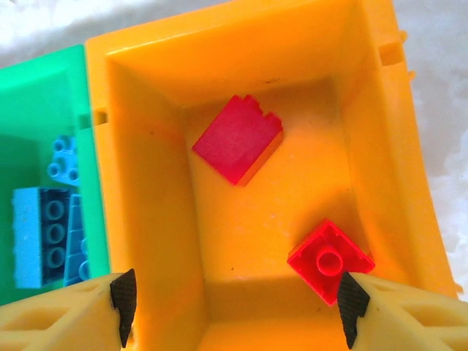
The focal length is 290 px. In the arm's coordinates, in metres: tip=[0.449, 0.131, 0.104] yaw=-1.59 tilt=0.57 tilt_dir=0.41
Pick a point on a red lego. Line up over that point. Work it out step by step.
Red lego: pixel (325, 254)
Where the gripper would land: (271, 244)
Error right in the image ≈ 0.031 m
Error up in the image ≈ 0.000 m
Image right, in the arm's axes = (cos(yaw), sin(yaw)) = (cos(-1.59), sin(-1.59)) = (-0.019, -1.000)
Image up, in the arm's axes = (-sin(yaw), cos(yaw)) = (1.000, -0.019)
Move = error right × image right + error up × image up = 0.031 × (-0.019, -1.000) + 0.000 × (1.000, -0.019) = (-0.001, -0.031) m
New position = tip + move = (0.449, 0.131) + (-0.001, -0.031) = (0.448, 0.100) m
Distance to move = √((-0.001)² + (-0.031)²) = 0.031 m
Lined up already (within 0.02 m)? 0.031 ≥ 0.02, so no
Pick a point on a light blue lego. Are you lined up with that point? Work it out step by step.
Light blue lego: pixel (77, 272)
Where the gripper would land: (271, 244)
Error right in the image ≈ -0.124 m
Error up in the image ≈ -0.019 m
Image right, in the arm's axes = (cos(yaw), sin(yaw)) = (cos(-1.59), sin(-1.59)) = (-0.019, -1.000)
Image up, in the arm's axes = (-sin(yaw), cos(yaw)) = (1.000, -0.019)
Move = error right × image right + error up × image up = -0.124 × (-0.019, -1.000) + (-0.019) × (1.000, -0.019) = (-0.017, 0.124) m
New position = tip + move = (0.449, 0.131) + (-0.017, 0.124) = (0.432, 0.255) m
Distance to move = √((-0.017)² + 0.124²) = 0.125 m
Lined up (within 0.02 m)? 0.125 ≥ 0.02, so no
